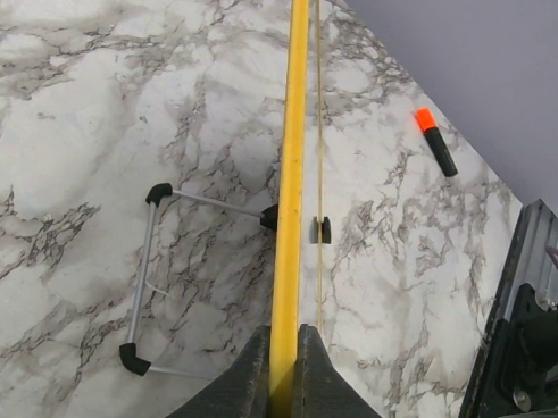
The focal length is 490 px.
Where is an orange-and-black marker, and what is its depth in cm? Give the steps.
Location: (425, 118)
Endpoints: (420, 109), (451, 175)
Span in pixels = sqrt((451 - 420)^2 + (175 - 109)^2) = 73 px
Actual span: about 10.7 cm
Distance = focal length * actual span / span in pixels = 490 * 10.7 / 73 = 71.8 cm
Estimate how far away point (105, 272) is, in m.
0.35
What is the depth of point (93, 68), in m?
0.42
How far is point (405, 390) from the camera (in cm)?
47.6
